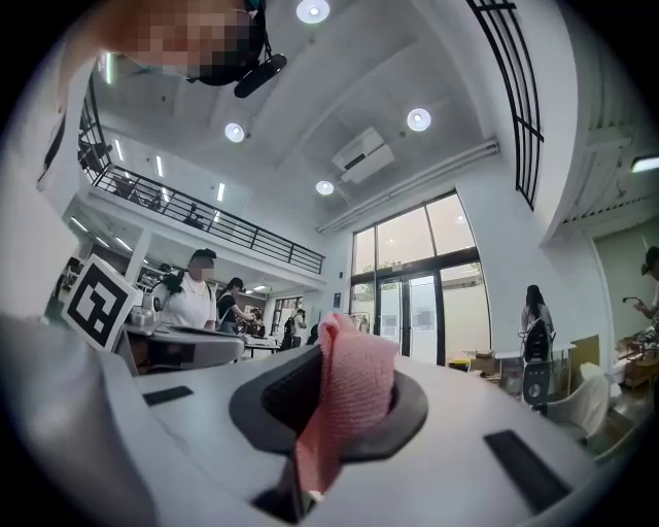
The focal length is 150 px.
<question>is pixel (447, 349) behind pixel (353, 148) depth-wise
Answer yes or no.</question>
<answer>no</answer>
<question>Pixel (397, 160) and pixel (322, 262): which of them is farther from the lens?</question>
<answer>Between pixel (322, 262) and pixel (397, 160), the one that lies farther from the camera is pixel (322, 262).</answer>
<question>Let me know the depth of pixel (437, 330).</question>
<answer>Pixel (437, 330) lies at roughly 9.0 feet from the camera.</answer>
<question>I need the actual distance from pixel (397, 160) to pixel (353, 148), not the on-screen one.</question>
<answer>The direct distance between pixel (397, 160) and pixel (353, 148) works out to 4.9 feet.</answer>
